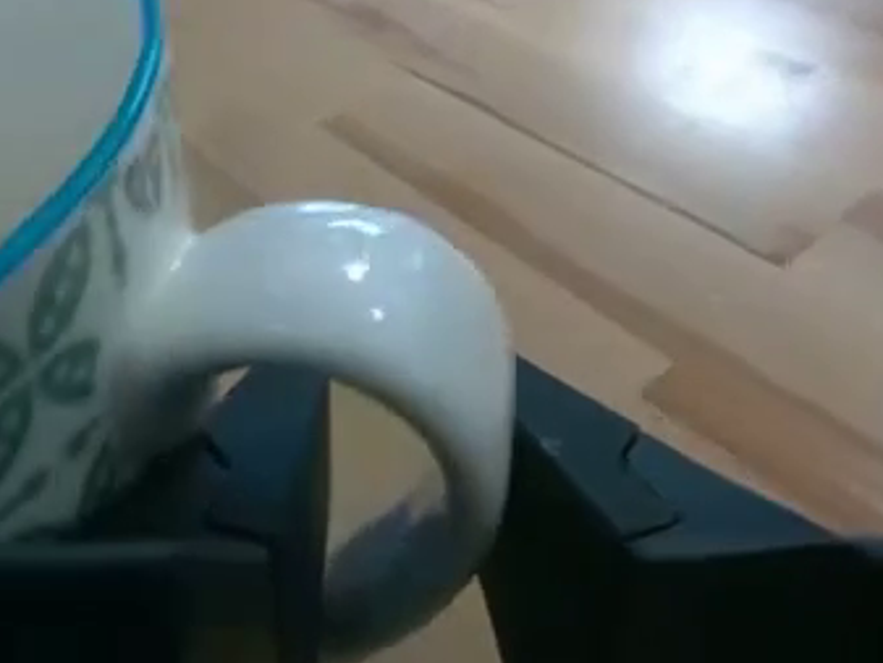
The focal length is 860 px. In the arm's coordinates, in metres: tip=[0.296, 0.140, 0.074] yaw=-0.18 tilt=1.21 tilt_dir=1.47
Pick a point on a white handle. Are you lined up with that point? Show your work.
White handle: pixel (368, 336)
Going straight down, the gripper lands at: (484, 652)
Offset right in the picture ≈ 0.000 m
Offset up in the picture ≈ -0.021 m (measured parallel to the ground, though from here the point appears above the landing spot)
Picture right, in the arm's axes = (cos(yaw), sin(yaw)) = (cos(-0.18), sin(-0.18)) = (0.984, -0.179)
Picture up, in the arm's axes = (-sin(yaw), cos(yaw)) = (0.179, 0.984)
Move = offset right * picture right + offset up * picture up = 0.000 * (0.984, -0.179) + (-0.021) * (0.179, 0.984) = (-0.004, -0.021) m
Goal = tip + move = (0.296, 0.140) + (-0.004, -0.021) = (0.292, 0.119) m
Length of the move = sqrt((-0.004)^2 + (-0.021)^2) = 0.021 m
Lined up (within 0.02 m)? 0.021 >= 0.02, so no
